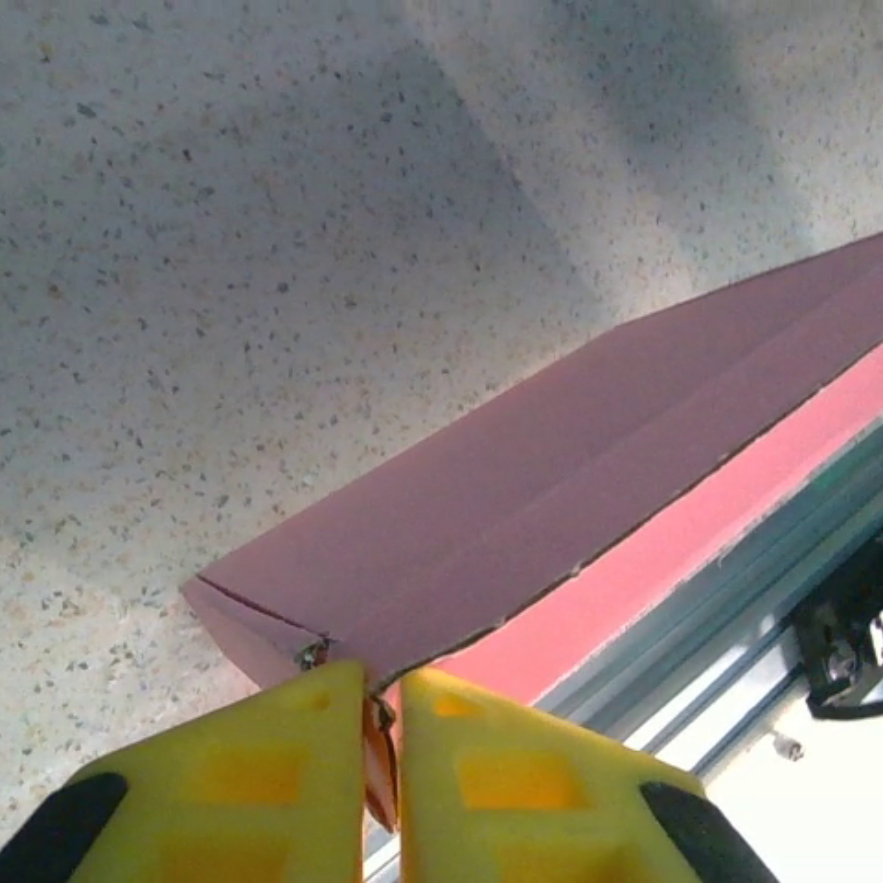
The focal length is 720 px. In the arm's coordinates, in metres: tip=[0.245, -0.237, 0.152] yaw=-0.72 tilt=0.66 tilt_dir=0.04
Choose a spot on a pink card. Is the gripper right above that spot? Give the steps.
Pink card: at (576, 499)
Spot straight below the gripper: (297, 642)
Offset right in the image ≈ 0.043 m
Offset up in the image ≈ 0.023 m
Image right, in the arm's axes = (cos(yaw), sin(yaw)) = (cos(-0.72), sin(-0.72)) = (0.752, -0.659)
Image up, in the arm's axes = (-sin(yaw), cos(yaw)) = (0.659, 0.752)
Move = offset right × image right + offset up × image up = 0.043 × (0.752, -0.659) + 0.023 × (0.659, 0.752) = (0.047, -0.011) m
Target = tip + move = (0.245, -0.237) + (0.047, -0.011) = (0.292, -0.248) m
Length of the move = √(0.047² + (-0.011)²) = 0.048 m
Lined up (within 0.02 m)? 0.048 ≥ 0.02, so no
